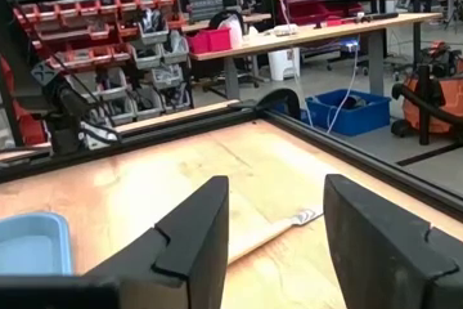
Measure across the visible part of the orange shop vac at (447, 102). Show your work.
Physical span ≈ 54.6 cm
Edges: (446, 44), (449, 135)
Span in the image = √((449 - 446)² + (135 - 44)²) = 91 px
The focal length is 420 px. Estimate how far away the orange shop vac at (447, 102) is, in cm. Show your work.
Depth = focal length × physical span / span in the image = 420 × 54.6 / 91 = 252.0 cm
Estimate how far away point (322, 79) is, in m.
3.882
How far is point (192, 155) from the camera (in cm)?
69.6
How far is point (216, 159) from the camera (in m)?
0.663
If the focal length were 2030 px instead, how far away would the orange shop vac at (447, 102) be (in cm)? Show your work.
Depth = focal length × physical span / span in the image = 2030 × 54.6 / 91 = 1218.0 cm
